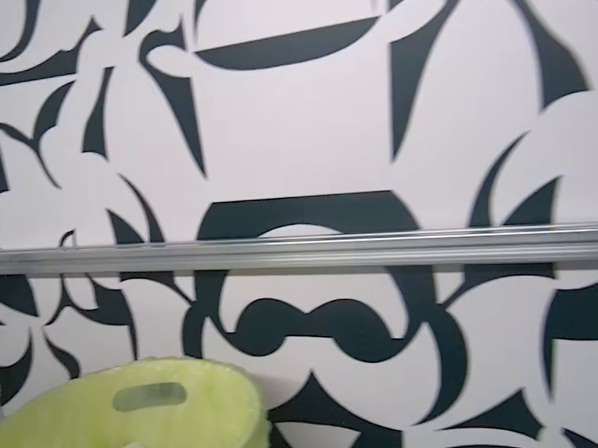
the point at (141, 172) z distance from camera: 67.3 cm
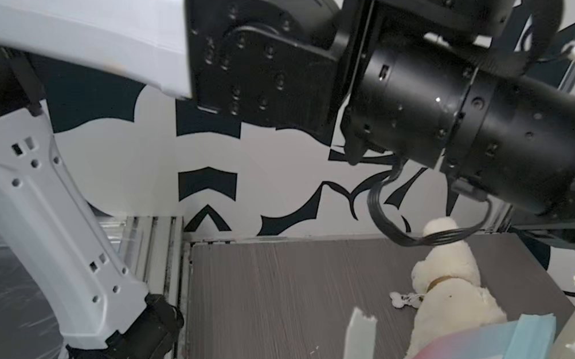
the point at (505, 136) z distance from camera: 14.9 cm
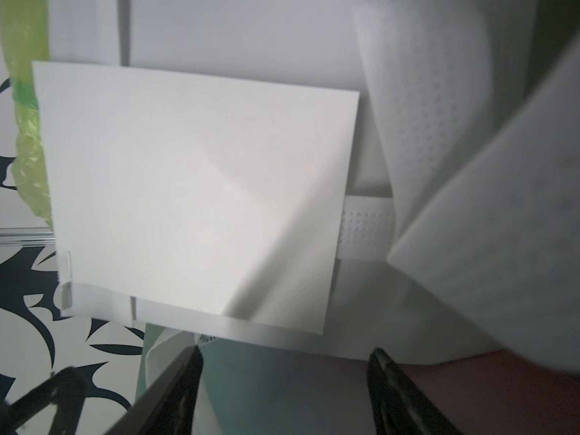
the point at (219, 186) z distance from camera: 8.9 cm
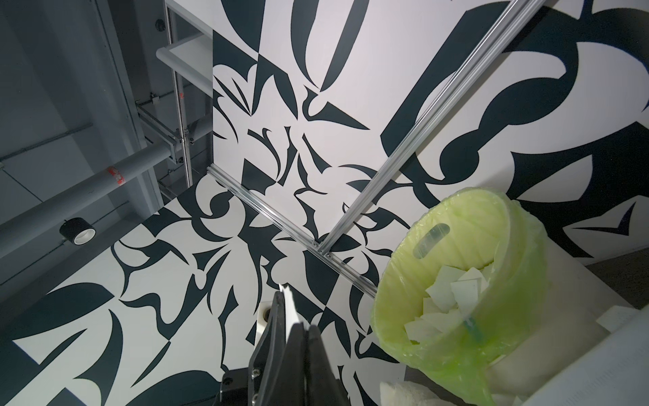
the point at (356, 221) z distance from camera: 69.9 cm
